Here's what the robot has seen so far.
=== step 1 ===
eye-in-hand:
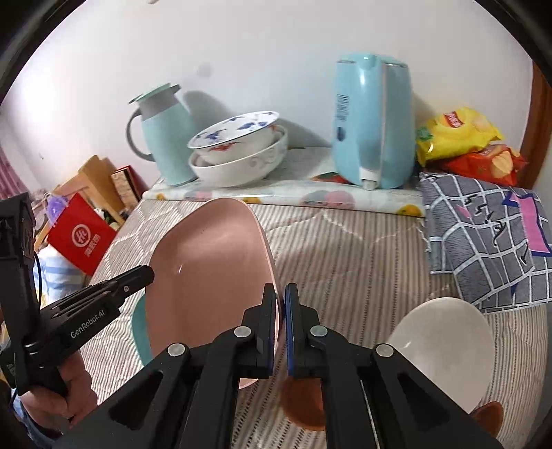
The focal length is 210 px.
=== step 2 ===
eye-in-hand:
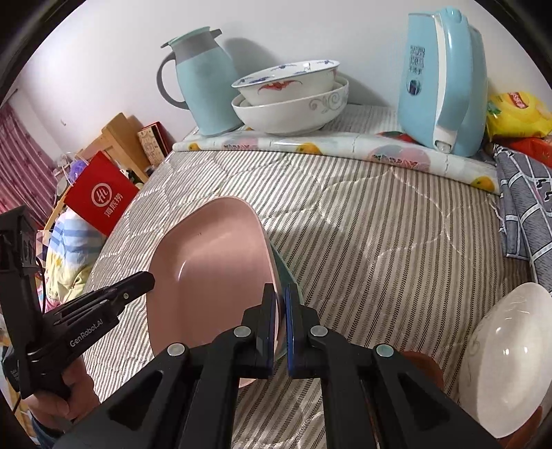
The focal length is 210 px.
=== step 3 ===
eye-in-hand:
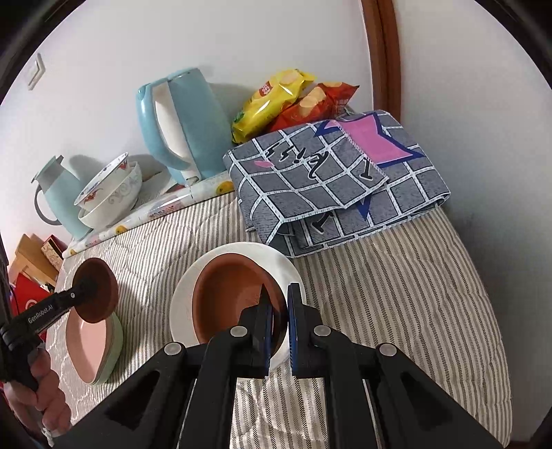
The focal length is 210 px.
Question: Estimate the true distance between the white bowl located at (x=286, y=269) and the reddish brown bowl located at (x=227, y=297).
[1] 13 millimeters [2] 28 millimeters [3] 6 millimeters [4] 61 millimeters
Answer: [4]

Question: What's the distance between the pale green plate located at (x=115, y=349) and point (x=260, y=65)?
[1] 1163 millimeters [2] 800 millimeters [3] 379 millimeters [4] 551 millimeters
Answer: [4]

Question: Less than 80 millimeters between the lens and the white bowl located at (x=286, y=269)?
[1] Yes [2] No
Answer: [2]

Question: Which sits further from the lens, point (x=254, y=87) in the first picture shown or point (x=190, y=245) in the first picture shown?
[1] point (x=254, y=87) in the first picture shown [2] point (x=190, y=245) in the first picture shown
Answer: [1]

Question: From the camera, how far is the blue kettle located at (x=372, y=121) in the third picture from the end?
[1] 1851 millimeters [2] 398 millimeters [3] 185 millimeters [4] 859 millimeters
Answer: [3]

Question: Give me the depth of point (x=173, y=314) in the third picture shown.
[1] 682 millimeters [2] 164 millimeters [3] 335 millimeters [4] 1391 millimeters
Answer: [2]

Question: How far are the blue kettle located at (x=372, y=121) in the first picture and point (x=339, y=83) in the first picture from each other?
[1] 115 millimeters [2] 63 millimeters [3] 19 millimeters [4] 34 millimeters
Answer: [1]

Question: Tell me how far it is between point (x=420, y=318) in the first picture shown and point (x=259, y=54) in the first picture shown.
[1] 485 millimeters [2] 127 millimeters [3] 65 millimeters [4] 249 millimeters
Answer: [1]

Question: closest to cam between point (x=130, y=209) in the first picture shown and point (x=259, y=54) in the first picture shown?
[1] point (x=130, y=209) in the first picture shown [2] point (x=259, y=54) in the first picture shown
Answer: [2]

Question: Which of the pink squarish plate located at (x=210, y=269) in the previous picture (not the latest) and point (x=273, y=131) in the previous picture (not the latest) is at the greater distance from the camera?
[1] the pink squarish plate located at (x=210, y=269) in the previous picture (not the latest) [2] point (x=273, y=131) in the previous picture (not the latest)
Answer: [2]

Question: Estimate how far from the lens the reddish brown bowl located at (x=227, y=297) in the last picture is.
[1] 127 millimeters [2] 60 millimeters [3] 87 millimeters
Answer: [1]

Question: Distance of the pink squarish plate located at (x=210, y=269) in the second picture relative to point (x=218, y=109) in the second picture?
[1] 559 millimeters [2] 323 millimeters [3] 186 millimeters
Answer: [2]

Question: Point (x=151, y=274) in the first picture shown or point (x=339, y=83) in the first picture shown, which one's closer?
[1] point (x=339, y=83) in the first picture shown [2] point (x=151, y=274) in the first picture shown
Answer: [2]

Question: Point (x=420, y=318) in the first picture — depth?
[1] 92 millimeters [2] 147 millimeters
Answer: [2]

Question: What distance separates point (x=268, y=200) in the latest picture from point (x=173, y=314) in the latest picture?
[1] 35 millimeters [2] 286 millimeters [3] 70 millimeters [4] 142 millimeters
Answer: [4]

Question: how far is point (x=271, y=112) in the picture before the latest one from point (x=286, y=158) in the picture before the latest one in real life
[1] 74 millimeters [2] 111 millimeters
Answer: [1]

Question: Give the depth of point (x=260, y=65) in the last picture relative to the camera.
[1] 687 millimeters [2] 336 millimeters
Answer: [2]

